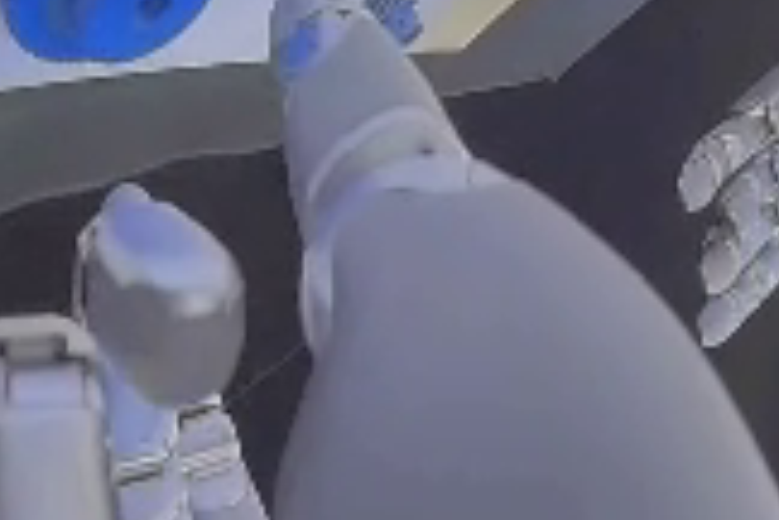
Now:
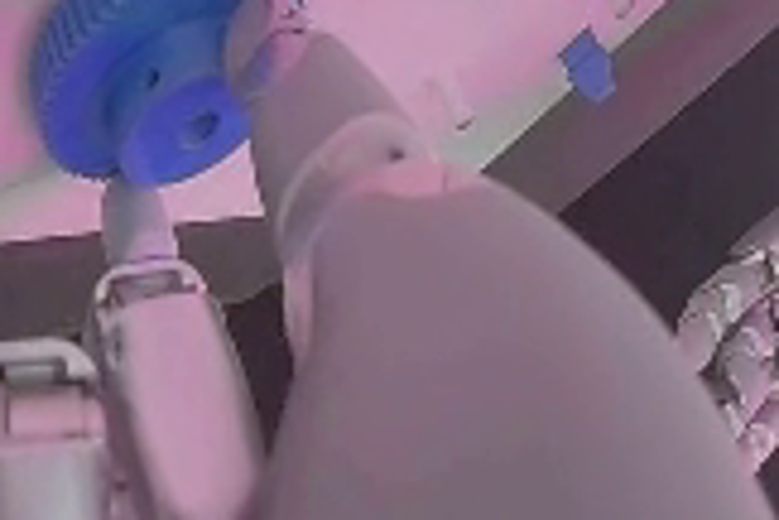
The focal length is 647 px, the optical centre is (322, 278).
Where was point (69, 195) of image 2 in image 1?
hidden
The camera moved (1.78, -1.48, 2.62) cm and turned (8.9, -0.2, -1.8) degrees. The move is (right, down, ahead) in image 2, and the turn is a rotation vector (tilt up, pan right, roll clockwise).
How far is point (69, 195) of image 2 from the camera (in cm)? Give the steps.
Match in image 1: hidden, so can't triangulate
Estimated depth ≈ 17.3 cm
